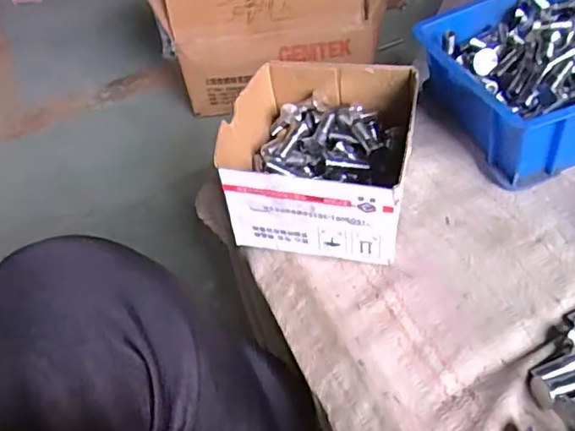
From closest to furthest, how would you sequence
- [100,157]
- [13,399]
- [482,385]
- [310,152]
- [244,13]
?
[13,399] → [482,385] → [310,152] → [244,13] → [100,157]

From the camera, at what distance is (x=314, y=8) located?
3.256ft

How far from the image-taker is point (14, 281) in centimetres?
28.5

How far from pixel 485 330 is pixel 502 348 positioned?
0.017 meters

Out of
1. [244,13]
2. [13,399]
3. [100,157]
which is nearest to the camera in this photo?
[13,399]

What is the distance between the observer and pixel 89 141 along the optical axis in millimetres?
1182

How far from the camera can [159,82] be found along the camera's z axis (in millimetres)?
1222

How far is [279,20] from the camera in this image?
100.7cm

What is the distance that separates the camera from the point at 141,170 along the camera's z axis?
1184mm

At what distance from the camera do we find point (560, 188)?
467 mm

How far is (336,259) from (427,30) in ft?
0.819

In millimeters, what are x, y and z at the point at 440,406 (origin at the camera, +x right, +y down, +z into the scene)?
(96, 120, 357)

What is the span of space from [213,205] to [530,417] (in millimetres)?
359

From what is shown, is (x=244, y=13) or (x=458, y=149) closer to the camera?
(x=458, y=149)

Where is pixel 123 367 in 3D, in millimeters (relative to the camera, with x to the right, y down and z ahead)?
(-83, 77, 287)

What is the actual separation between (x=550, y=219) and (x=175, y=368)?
0.310m

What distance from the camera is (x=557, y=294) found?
1.312 feet

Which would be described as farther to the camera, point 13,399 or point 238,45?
point 238,45

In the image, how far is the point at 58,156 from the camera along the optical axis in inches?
46.62

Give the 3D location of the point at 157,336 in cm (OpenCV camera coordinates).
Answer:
(-6.8, 6.4, 30.0)

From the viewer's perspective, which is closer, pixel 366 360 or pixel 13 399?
pixel 13 399

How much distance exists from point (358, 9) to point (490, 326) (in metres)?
0.738

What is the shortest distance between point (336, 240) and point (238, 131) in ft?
0.418
